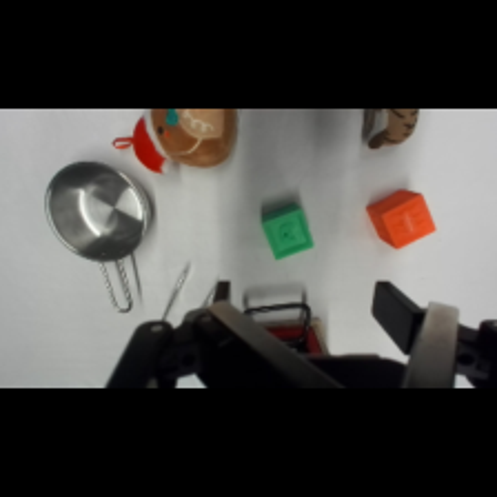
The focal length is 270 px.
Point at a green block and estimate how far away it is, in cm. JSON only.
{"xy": [287, 229], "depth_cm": 35.5}
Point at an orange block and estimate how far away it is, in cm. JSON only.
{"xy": [400, 218], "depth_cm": 33.8}
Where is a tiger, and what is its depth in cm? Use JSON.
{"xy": [389, 125], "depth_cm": 30.7}
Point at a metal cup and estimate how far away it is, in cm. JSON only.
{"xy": [98, 211], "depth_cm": 39.7}
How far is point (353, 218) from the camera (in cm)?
39.5
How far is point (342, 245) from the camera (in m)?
0.407
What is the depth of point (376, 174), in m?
0.377
